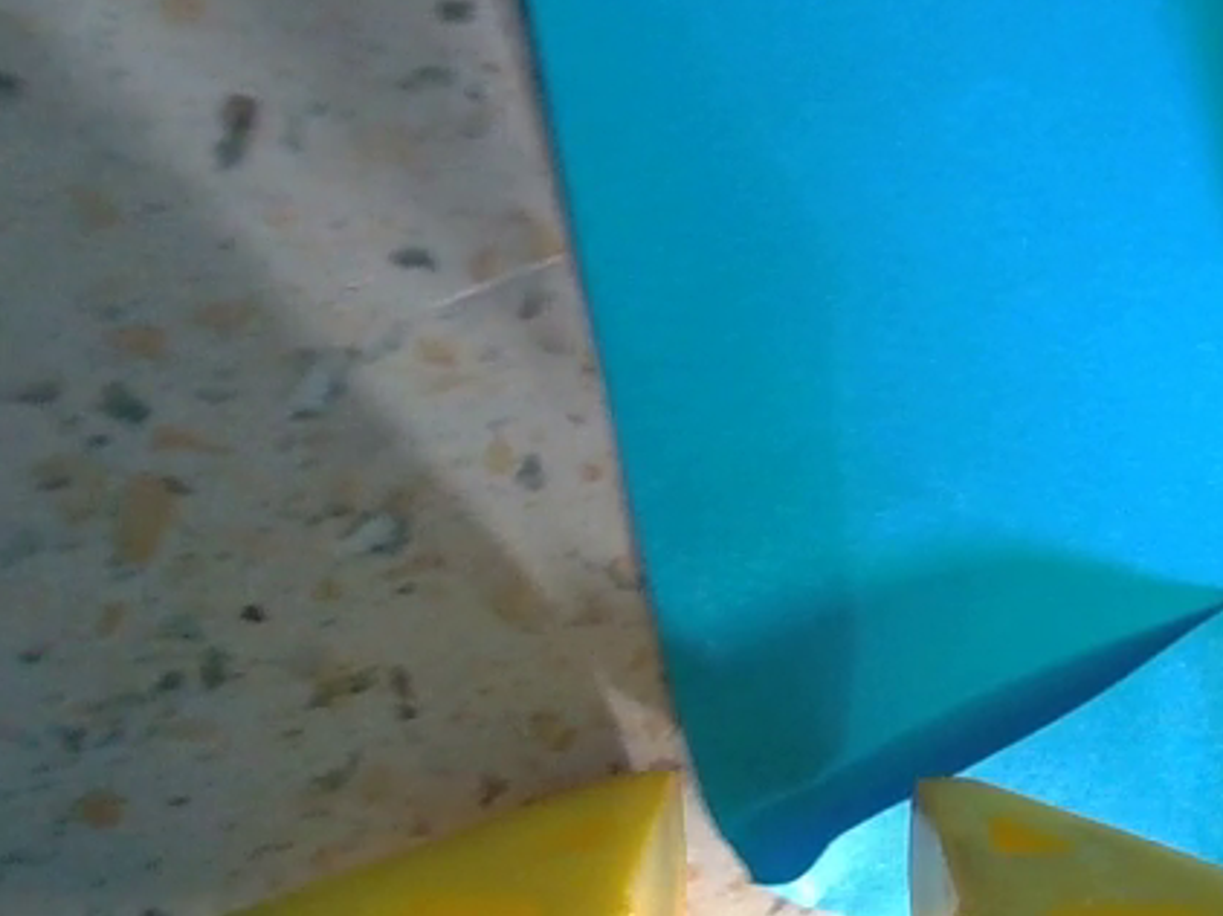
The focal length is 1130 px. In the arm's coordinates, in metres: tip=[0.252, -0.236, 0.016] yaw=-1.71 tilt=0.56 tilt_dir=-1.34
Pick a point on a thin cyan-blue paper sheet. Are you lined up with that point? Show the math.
Thin cyan-blue paper sheet: at (1033, 88)
Spot straight below the gripper: (760, 799)
Gap right in the image ≈ 0.025 m
Gap up in the image ≈ 0.059 m
Image right, in the arm's axes = (cos(yaw), sin(yaw)) = (cos(-1.71), sin(-1.71)) = (-0.139, -0.990)
Image up, in the arm's axes = (-sin(yaw), cos(yaw)) = (0.990, -0.139)
Move = gap right × image right + gap up × image up = 0.025 × (-0.139, -0.990) + 0.059 × (0.990, -0.139) = (0.055, -0.033) m
Goal = tip + move = (0.252, -0.236) + (0.055, -0.033) = (0.307, -0.269) m
Distance to move = √(0.055² + (-0.033)²) = 0.064 m
Lined up (within 0.02 m)? 0.064 ≥ 0.02, so no
